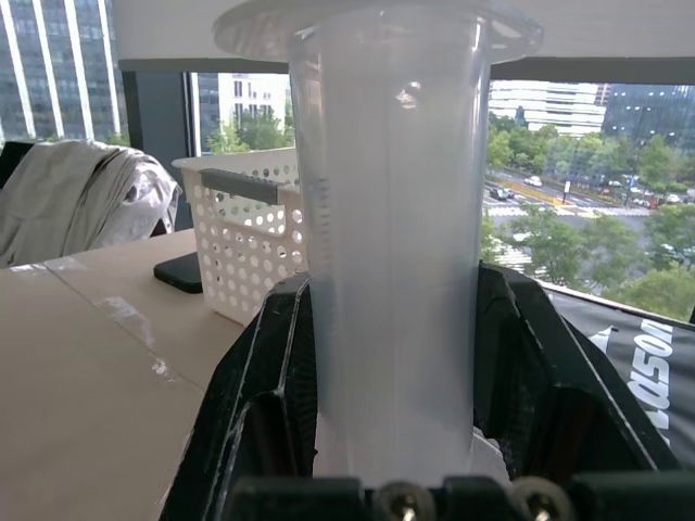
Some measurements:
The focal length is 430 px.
- How distant is the surface at column 479, row 98 from the surface at column 430, row 281? In cm, please. Number only.
= 3.4
- At what distance from the camera does the surface at column 479, row 98 appear? In cm, please. Number only.
= 7.5
- Give me the depth of the surface at column 482, row 268. In cm, please. Number only.
= 8.4
- Of the two, the surface at column 608, row 363 and the surface at column 131, row 28, which is closest to the camera?
= surface at column 608, row 363
